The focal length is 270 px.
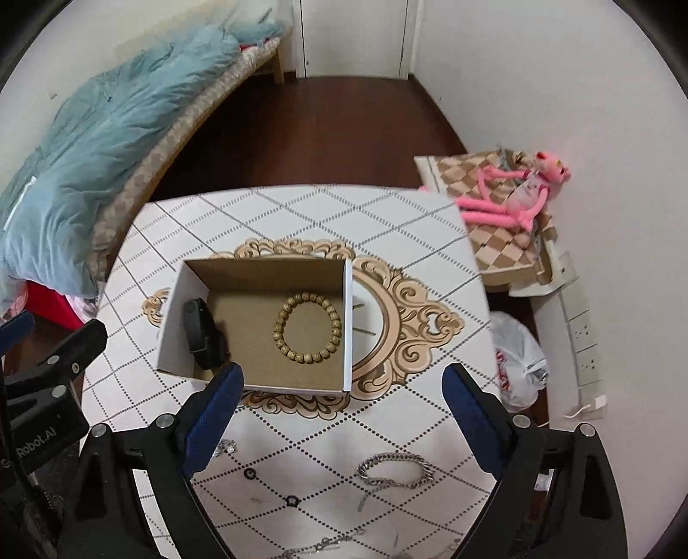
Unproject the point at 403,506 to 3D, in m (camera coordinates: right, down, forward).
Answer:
(0.061, 0.216, 0.197)

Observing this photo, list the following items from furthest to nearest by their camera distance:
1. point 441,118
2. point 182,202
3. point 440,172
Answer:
point 441,118 → point 440,172 → point 182,202

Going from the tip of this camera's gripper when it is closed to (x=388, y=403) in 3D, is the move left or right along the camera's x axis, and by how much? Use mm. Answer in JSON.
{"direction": "right", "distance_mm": 46}

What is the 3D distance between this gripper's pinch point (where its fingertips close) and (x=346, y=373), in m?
0.070

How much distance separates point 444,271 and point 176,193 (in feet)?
4.006

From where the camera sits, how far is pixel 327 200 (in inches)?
14.43

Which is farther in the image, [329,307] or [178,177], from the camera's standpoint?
[178,177]

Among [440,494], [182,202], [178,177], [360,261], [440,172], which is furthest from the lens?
[178,177]

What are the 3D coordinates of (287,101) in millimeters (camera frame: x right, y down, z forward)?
(-368, -1276, 1412)

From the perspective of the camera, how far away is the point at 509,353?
54.2 cm

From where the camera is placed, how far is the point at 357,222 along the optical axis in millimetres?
349

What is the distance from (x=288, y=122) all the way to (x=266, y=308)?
1.388 metres

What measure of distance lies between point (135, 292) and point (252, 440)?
0.878ft

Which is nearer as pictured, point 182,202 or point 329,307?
point 329,307

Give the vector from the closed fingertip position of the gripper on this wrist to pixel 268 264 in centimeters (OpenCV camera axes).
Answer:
(-7.3, -6.3, 11.9)

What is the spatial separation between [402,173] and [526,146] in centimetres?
56.0

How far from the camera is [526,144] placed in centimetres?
60.7

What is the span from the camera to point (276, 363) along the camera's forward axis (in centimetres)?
26.4

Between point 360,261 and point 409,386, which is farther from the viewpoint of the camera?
point 360,261

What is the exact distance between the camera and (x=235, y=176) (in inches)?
41.02

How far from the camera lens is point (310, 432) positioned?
0.235 meters

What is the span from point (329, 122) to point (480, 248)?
3.694ft

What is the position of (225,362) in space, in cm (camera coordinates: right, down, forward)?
(-12.6, 7.6, 25.9)

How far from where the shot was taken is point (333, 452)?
0.226 metres

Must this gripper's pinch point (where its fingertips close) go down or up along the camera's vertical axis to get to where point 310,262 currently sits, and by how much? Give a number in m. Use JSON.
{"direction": "up", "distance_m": 0.064}

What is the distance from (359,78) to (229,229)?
2118 mm

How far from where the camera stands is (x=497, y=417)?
0.069m
